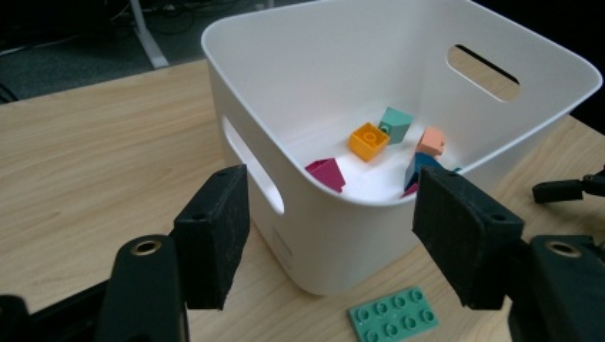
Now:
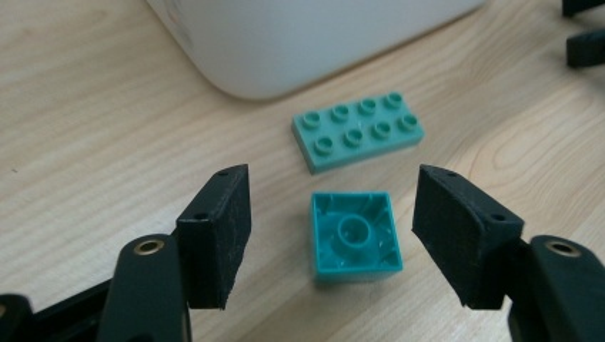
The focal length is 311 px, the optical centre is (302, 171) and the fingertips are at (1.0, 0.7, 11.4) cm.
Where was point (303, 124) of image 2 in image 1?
[357, 316]
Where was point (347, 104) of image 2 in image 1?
[387, 298]
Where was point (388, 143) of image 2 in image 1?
[414, 331]
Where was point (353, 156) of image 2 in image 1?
[391, 340]
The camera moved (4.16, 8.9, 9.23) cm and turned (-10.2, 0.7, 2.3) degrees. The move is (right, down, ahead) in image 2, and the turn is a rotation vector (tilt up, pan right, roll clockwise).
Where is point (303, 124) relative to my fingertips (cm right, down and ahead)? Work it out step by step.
Match in image 1: (357, 316)
Lens distortion: small
Corrected for the turn = (357, 316) rotated by (10.2, -0.7, -2.3) degrees = (354, 251)
Disparity in y = 251 - 124 = 127 px
Pixels from centre = 251 - 171 = 80 px
Depth = (focal length · move down - pixels from centre · move ahead) / disparity = (311 · 8.9 - 80 · 9.23) / 127 = (2767.9 - 738.4) / 127 = 2029.5 / 127 = 16.0 cm
Right of the camera = (x - centre x) · depth / focal length = (303 - 302) · 16.0 / 311 = 0.1 cm
Down from the camera = (y - centre y) · depth / focal length = (124 - 171) · 16.0 / 311 = -2.4 cm
From the fingertips = (right, down, depth) - fingertips = (0.1, -2.4, 16.0) - (1.0, 0.7, 11.4) = (-0.9, -3.1, 4.6) cm
Between the fingers? no
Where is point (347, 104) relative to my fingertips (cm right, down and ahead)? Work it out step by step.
Match in image 1: (387, 298)
Lens distortion: small
Corrected for the turn = (387, 298) rotated by (10.2, -0.7, -2.3) degrees = (382, 234)
Disparity in y = 234 - 104 = 130 px
Pixels from centre = 234 - 171 = 63 px
Depth = (focal length · move down - pixels from centre · move ahead) / disparity = (311 · 8.9 - 63 · 9.23) / 130 = (2767.9 - 581.49) / 130 = 2186.41 / 130 = 16.8 cm
Right of the camera = (x - centre x) · depth / focal length = (347 - 302) · 16.8 / 311 = 2.4 cm
Down from the camera = (y - centre y) · depth / focal length = (104 - 171) · 16.8 / 311 = -3.6 cm
From the fingertips = (right, down, depth) - fingertips = (2.4, -3.6, 16.8) - (1.0, 0.7, 11.4) = (1.4, -4.3, 5.4) cm
Between the fingers? no
